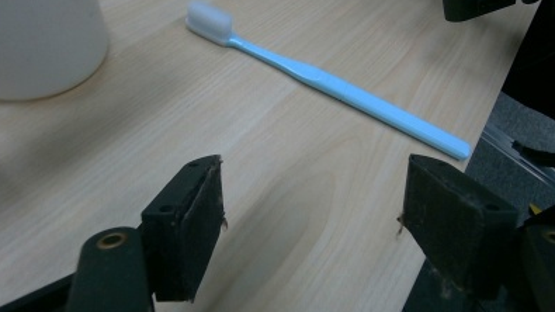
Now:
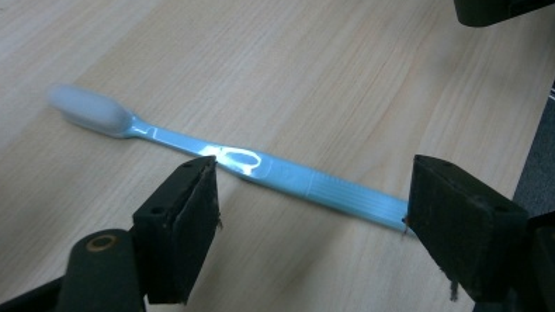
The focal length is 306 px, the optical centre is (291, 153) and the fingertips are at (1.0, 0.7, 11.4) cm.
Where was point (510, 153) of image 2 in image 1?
[474, 117]
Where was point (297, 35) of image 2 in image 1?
[337, 15]
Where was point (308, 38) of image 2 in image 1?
[344, 18]
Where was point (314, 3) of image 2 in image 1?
[349, 0]
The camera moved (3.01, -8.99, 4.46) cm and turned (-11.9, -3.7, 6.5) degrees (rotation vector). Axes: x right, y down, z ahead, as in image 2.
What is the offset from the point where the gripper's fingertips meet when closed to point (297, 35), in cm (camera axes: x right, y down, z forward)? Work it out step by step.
Same point in image 1: (337, 15)
Lens distortion: small
Corrected for the turn = (337, 15) rotated by (11.9, 3.7, -6.5) degrees = (343, -79)
Shift in y = -79 - 35 = -114 px
Pixels from centre = -79 - 153 = -232 px
Depth = (focal length × move down - pixels from centre × move ahead) / shift = (306 × (-8.99) - (-232) × 4.46) / (-114) = (-2750.94 - (-1034.72)) / (-114) = -1716.22 / (-114) = 15.1 cm
Right of the camera = (x - centre x) × depth / focal length = (297 - 291) × 15.1 / 306 = 0.3 cm
Down from the camera = (y - centre y) × depth / focal length = (35 - 153) × 15.1 / 306 = -5.8 cm
Offset = (right, down, depth) - fingertips = (0.3, -5.8, 15.1) - (1.0, 0.7, 11.4) = (-0.7, -6.5, 3.7) cm
If I closed now, would that point be between the fingertips? no
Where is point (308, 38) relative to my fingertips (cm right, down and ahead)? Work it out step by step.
Same point in image 1: (344, 18)
Lens distortion: small
Corrected for the turn = (344, 18) rotated by (11.9, 3.7, -6.5) degrees = (351, -77)
Shift in y = -77 - 38 = -115 px
Pixels from centre = -77 - 153 = -230 px
Depth = (focal length × move down - pixels from centre × move ahead) / shift = (306 × (-8.99) - (-230) × 4.46) / (-115) = (-2750.94 - (-1025.8)) / (-115) = -1725.14 / (-115) = 15.0 cm
Right of the camera = (x - centre x) × depth / focal length = (308 - 291) × 15.0 / 306 = 0.8 cm
Down from the camera = (y - centre y) × depth / focal length = (38 - 153) × 15.0 / 306 = -5.6 cm
Offset = (right, down, depth) - fingertips = (0.8, -5.6, 15.0) - (1.0, 0.7, 11.4) = (-0.2, -6.3, 3.6) cm
If I closed now, would that point be between the fingertips? no
